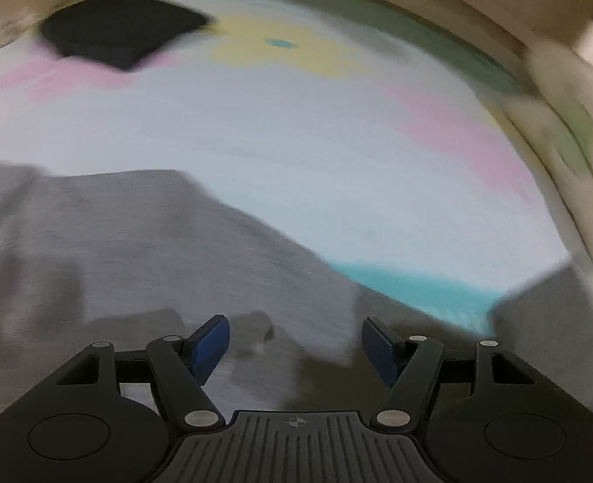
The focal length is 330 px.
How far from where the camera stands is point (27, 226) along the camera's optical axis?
17.3 cm

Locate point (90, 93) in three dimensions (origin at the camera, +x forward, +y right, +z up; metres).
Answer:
(0.274, -0.224, 0.162)

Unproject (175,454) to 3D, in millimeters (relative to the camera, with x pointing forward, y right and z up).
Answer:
(51, -24, -42)

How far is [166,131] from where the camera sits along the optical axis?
0.273 metres

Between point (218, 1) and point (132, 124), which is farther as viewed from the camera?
point (218, 1)

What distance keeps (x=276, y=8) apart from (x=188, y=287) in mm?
653

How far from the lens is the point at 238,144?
0.292 m

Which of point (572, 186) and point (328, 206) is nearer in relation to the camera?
point (328, 206)

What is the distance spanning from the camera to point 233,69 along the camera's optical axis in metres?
0.370

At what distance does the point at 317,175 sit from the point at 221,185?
0.093 m

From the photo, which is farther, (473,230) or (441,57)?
(441,57)

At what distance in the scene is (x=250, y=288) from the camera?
20.7 cm

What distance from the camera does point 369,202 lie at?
30.1 cm

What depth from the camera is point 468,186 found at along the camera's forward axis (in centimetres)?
38.2

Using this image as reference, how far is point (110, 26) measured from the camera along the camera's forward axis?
0.312 m

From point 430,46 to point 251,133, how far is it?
0.773 metres

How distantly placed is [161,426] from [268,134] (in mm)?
295

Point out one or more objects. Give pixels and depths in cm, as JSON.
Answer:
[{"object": "grey fabric pants", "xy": [104, 254], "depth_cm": 18.5}, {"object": "pale patterned bedsheet", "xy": [300, 140], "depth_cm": 32.3}, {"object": "flat black folded garment", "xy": [121, 30], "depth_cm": 31.5}]
